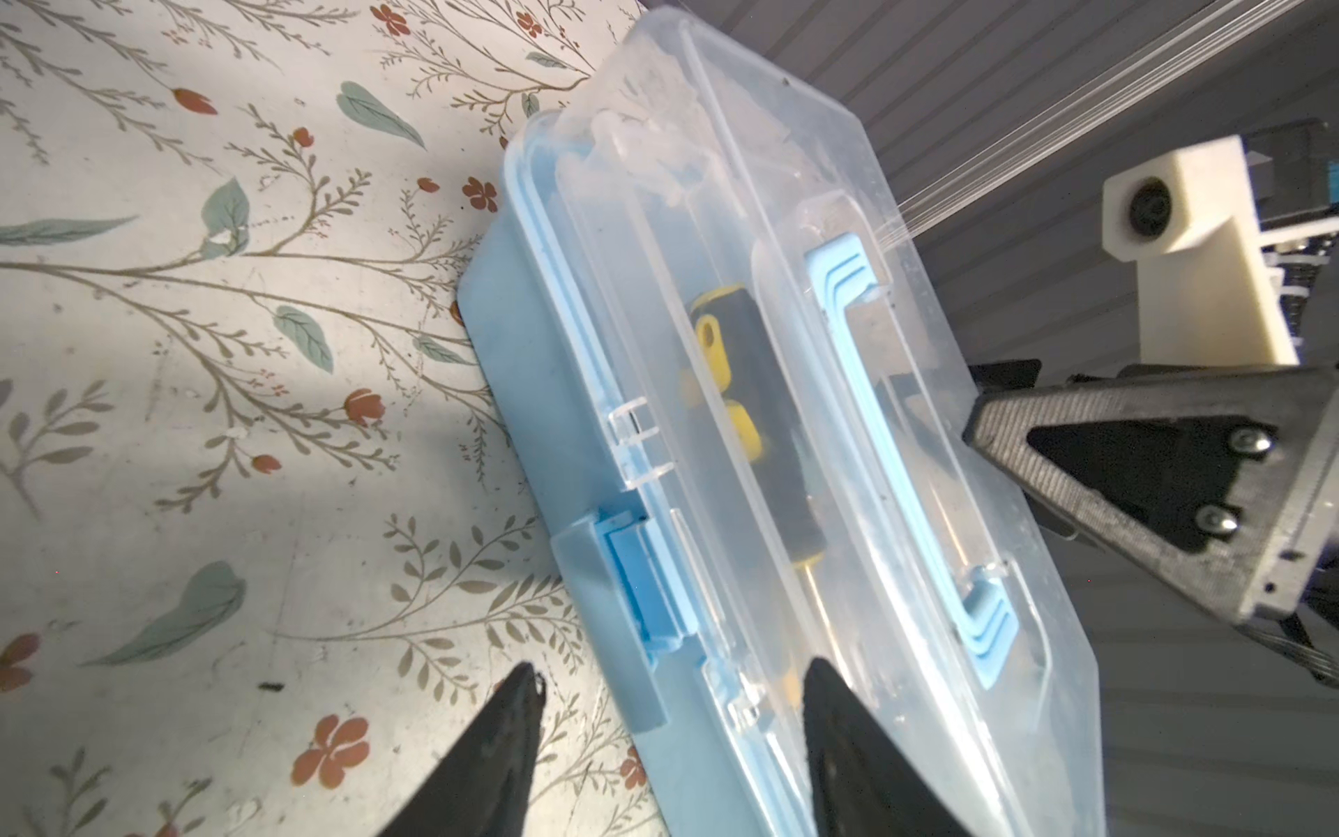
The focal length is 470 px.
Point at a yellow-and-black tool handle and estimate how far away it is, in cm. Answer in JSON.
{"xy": [730, 392], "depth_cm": 12.5}
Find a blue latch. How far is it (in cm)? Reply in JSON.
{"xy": [643, 580], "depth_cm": 13.2}
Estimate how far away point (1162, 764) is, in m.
0.499
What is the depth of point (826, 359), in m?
0.115
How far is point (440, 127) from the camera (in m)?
0.213
